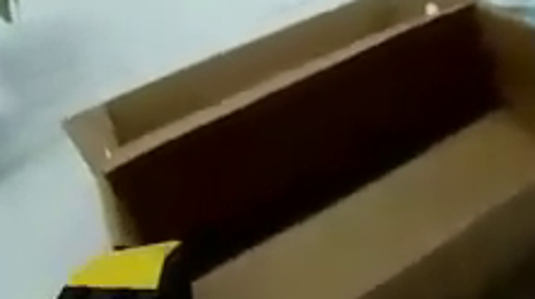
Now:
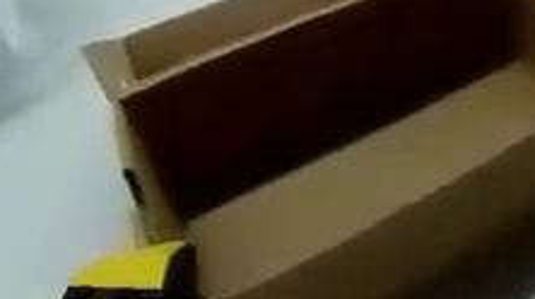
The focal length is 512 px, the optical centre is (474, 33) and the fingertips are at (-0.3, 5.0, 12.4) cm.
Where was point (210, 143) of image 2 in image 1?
[196, 209]
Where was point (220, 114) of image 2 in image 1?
[204, 183]
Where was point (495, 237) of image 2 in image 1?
[484, 292]
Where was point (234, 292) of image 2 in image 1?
out of view
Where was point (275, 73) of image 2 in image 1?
[256, 140]
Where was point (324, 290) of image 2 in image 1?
out of view
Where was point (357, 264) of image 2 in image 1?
out of view
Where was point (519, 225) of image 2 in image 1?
[509, 276]
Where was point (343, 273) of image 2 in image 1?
out of view
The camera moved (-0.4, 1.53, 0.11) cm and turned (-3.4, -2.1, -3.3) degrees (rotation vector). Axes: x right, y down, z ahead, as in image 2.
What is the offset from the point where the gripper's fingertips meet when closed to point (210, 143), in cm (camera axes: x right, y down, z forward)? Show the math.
In image 1: (196, 209)
Lens distortion: too large to triangulate
Depth ~ 27.8 cm
Right of the camera ~ -16.1 cm
Down from the camera ~ 6.7 cm
Offset = (right, down, depth) - fingertips = (-16.1, 6.7, 27.8) - (-0.3, 5.0, 12.4) = (-15.8, 1.7, 15.4) cm
Between the fingers? no
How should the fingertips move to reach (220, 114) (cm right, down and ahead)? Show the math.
In image 1: (204, 183)
Lens distortion: too large to triangulate
Depth ~ 27.8 cm
Right of the camera ~ -15.3 cm
Down from the camera ~ 4.9 cm
Offset = (right, down, depth) - fingertips = (-15.3, 4.9, 27.8) - (-0.3, 5.0, 12.4) = (-15.0, -0.1, 15.4) cm
Between the fingers? no
